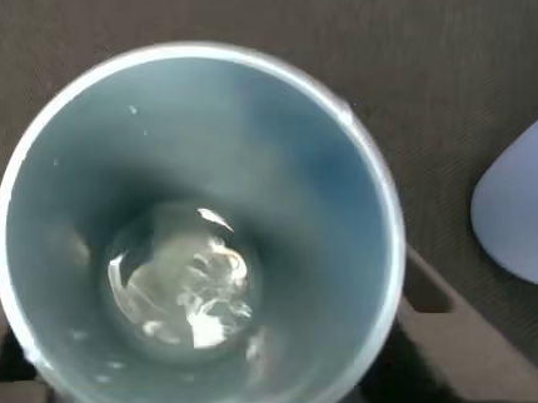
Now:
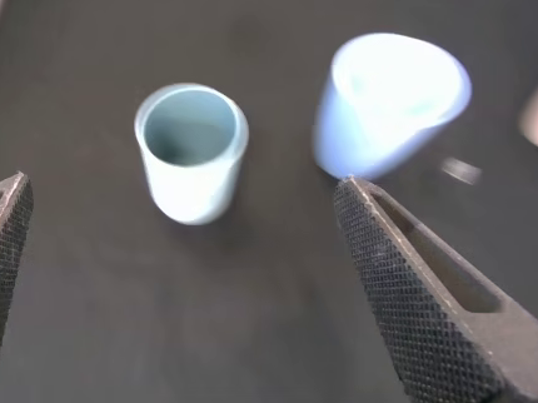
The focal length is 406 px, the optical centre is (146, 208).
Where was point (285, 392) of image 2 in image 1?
out of view
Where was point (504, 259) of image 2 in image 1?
out of view
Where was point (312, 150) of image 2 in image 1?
[455, 200]
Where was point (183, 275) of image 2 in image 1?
out of view
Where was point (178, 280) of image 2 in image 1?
out of view
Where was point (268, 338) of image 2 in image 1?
out of view
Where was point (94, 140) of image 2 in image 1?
[3, 142]
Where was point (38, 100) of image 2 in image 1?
out of view
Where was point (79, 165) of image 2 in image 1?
out of view
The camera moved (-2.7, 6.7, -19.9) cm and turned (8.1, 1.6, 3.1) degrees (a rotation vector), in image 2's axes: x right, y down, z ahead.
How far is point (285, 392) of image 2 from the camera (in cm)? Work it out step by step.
Match in image 1: out of view, so can't triangulate
Estimated depth ~ 29.0 cm
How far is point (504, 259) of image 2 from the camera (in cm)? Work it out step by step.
Match in image 1: out of view, so can't triangulate
Estimated depth ~ 31.2 cm
